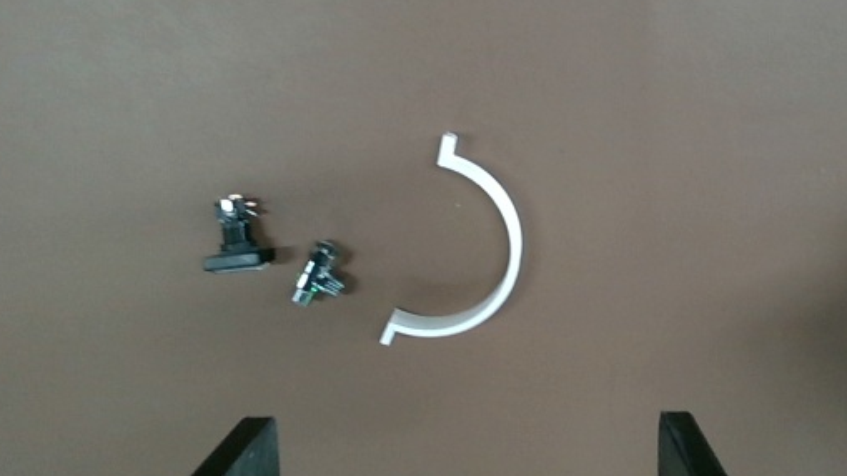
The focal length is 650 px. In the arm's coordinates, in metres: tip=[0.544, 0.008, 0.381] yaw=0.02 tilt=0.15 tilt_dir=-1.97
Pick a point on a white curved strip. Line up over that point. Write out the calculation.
White curved strip: pixel (405, 323)
Going straight down, the gripper lands at: (527, 158)
Gap right in the picture ≈ -0.109 m
Gap up in the picture ≈ -0.143 m
Picture right, in the arm's axes = (cos(yaw), sin(yaw)) = (cos(0.02), sin(0.02)) = (1.000, 0.020)
Picture up, in the arm's axes = (-sin(yaw), cos(yaw)) = (-0.020, 1.000)
Move = gap right × picture right + gap up × picture up = -0.109 × (1.000, 0.020) + (-0.143) × (-0.020, 1.000) = (-0.106, -0.145) m
Target = tip + move = (0.544, 0.008) + (-0.106, -0.145) = (0.438, -0.137) m
Distance to move = √((-0.106)² + (-0.145)²) = 0.180 m
Lined up before the move (within 0.02 m)? 0.180 ≥ 0.02, so no
